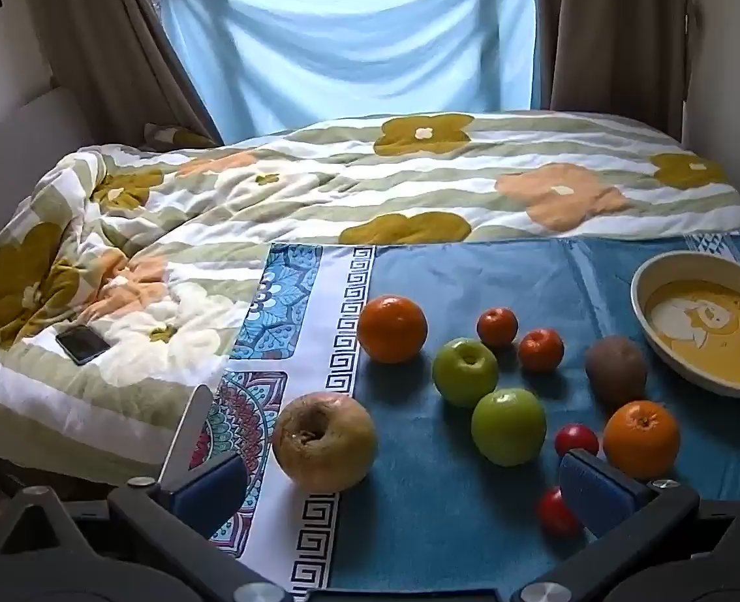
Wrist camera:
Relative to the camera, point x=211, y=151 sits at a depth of 1429 mm.
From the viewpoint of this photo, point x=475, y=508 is 316 mm away.
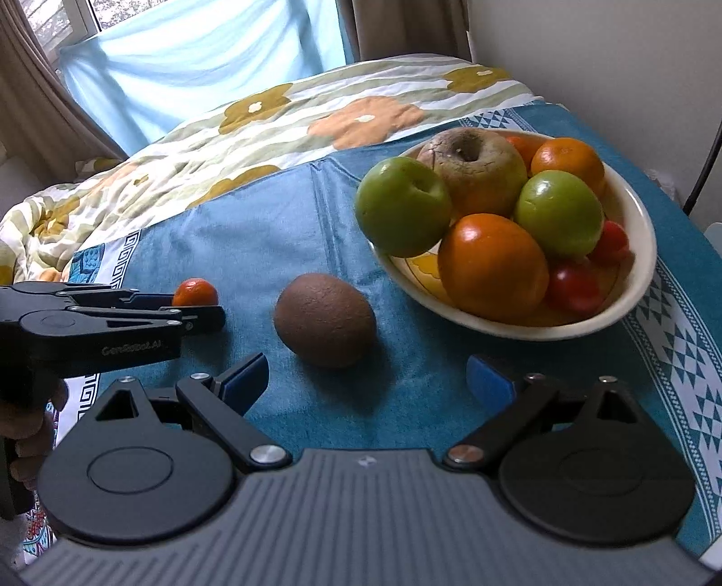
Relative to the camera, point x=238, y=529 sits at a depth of 36 mm.
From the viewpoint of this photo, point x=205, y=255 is 283 mm away.
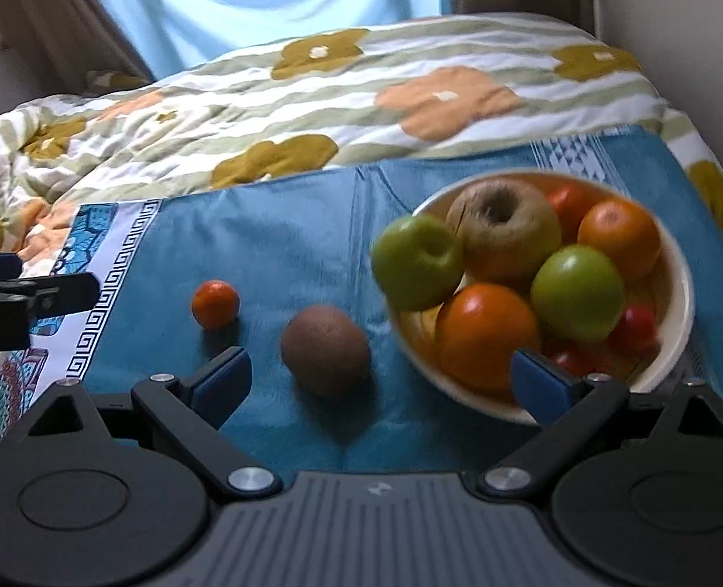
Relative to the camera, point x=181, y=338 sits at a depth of 321 mm.
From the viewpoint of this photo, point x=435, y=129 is 766 mm away.
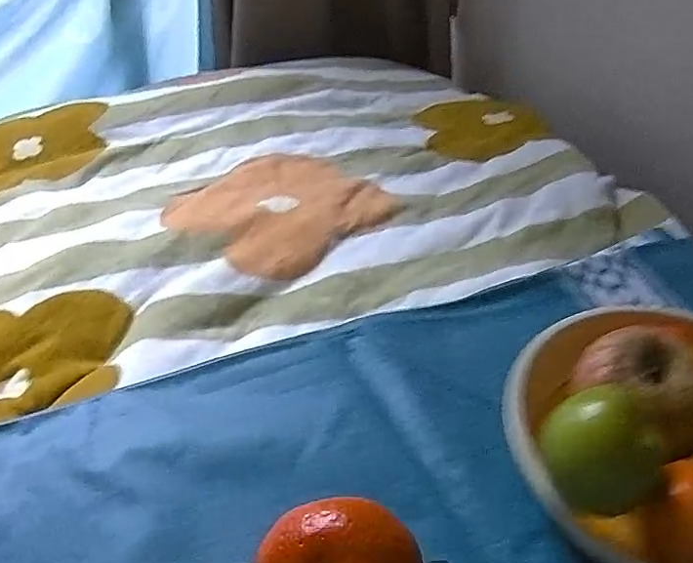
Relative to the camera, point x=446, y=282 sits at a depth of 824 mm.
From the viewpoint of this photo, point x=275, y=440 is 367 mm away.
